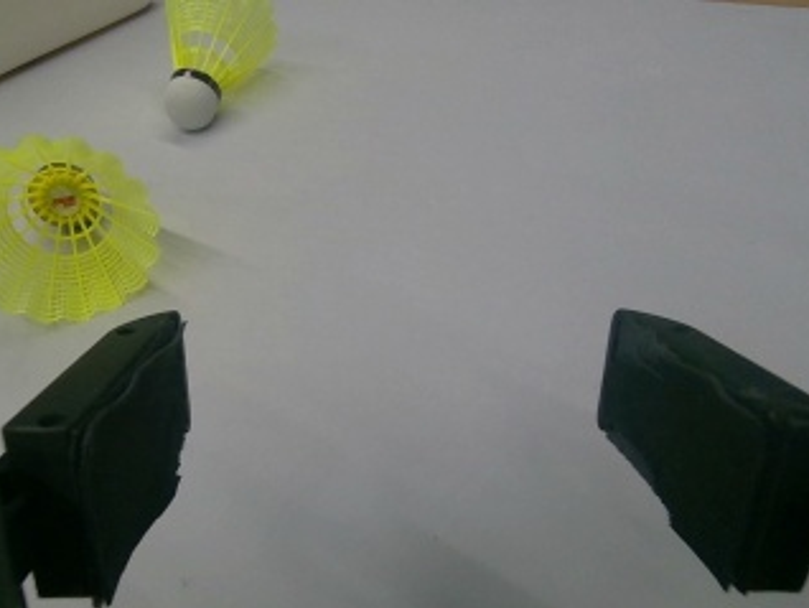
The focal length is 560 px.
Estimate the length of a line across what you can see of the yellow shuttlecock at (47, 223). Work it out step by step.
Physical size ≈ 6.1 cm
Edges: (18, 147), (84, 318)
Size in pixels = √((84 - 18)² + (318 - 147)²) = 183 px
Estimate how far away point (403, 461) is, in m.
0.148
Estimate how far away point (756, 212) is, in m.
0.204
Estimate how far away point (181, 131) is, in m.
0.293
